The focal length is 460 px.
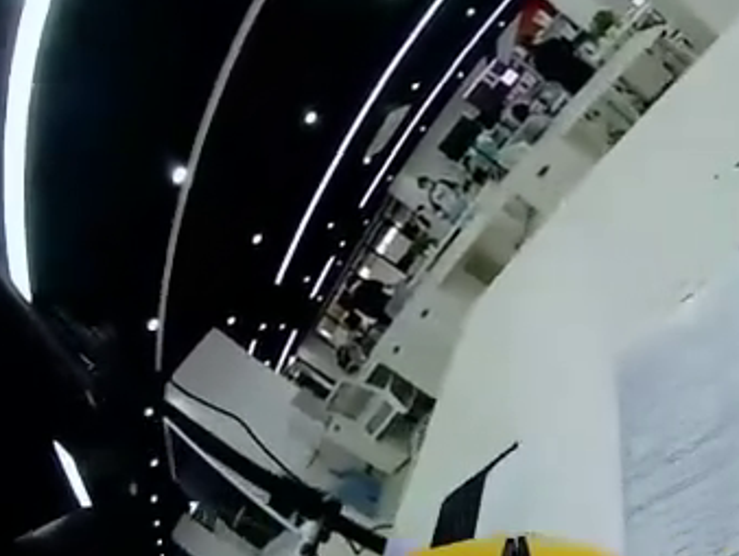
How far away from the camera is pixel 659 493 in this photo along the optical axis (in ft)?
0.674

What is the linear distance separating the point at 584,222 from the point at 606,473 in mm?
584

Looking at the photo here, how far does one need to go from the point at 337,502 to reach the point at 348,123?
493.4 centimetres

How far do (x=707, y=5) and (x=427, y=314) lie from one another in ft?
8.122

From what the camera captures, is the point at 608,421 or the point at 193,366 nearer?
the point at 608,421

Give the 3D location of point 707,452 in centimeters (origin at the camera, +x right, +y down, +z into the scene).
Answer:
(18.1, 9.4, 18.9)

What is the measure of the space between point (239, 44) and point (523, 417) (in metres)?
2.888

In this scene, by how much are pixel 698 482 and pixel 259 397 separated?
499.6 centimetres

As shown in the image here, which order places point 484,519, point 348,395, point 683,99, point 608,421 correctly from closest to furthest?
point 608,421
point 484,519
point 683,99
point 348,395

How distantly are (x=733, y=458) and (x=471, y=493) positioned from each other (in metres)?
0.363

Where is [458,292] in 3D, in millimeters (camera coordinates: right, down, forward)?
(554, 88, 2861)

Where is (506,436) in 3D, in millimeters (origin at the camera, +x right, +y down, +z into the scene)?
(154, 184, 496)

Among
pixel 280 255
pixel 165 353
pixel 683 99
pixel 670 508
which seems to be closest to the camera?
pixel 670 508

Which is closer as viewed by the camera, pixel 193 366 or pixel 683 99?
pixel 683 99

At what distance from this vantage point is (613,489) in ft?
0.820

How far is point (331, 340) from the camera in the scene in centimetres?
562.8

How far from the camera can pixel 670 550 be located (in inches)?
6.68

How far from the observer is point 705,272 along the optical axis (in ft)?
1.024

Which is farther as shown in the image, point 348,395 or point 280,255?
point 280,255

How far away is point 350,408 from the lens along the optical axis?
11.395ft

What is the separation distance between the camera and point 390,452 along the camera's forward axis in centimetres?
350.4

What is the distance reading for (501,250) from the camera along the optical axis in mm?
3580

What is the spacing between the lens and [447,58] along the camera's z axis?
6.016 metres
